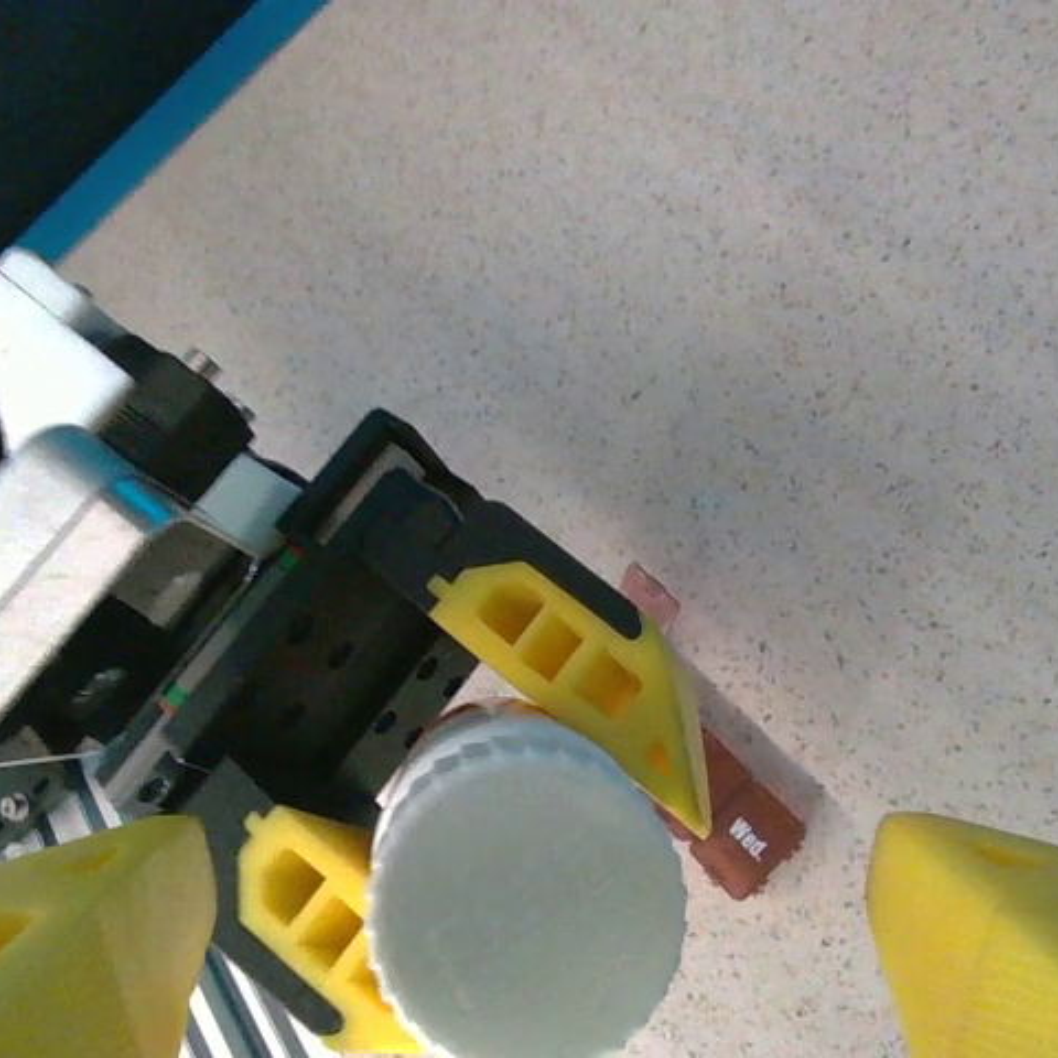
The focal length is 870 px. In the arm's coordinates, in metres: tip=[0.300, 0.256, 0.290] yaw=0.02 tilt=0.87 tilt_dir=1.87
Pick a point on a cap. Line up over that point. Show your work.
Cap: at (523, 893)
Where the gripper would land: (576, 858)
Gap right in the image ≈ -0.007 m
Gap up in the image ≈ -0.004 m
Image right, in the arm's axes = (cos(yaw), sin(yaw)) = (cos(0.02), sin(0.02)) = (1.000, 0.020)
Image up, in the arm's axes = (-sin(yaw), cos(yaw)) = (-0.020, 1.000)
Move = gap right × image right + gap up × image up = -0.007 × (1.000, 0.020) + (-0.004) × (-0.020, 1.000) = (-0.007, -0.004) m
Goal = tip + move = (0.300, 0.256) + (-0.007, -0.004) = (0.293, 0.252) m
Length of the move = √((-0.007)² + (-0.004)²) = 0.008 m
Already lined up (within 0.02 m)? 0.008 < 0.02, so yes
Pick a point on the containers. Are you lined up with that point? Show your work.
Containers: at (743, 834)
Where the gripper would land: (576, 858)
Gap right in the image ≈ -0.003 m
Gap up in the image ≈ 0.009 m
Image right, in the arm's axes = (cos(yaw), sin(yaw)) = (cos(0.02), sin(0.02)) = (1.000, 0.020)
Image up, in the arm's axes = (-sin(yaw), cos(yaw)) = (-0.020, 1.000)
Move = gap right × image right + gap up × image up = -0.003 × (1.000, 0.020) + 0.009 × (-0.020, 1.000) = (-0.003, 0.009) m
Goal = tip + move = (0.300, 0.256) + (-0.003, 0.009) = (0.297, 0.265) m
Length of the move = √((-0.003)² + 0.009²) = 0.009 m
Lined up (within 0.02 m)? 0.009 < 0.02, so yes
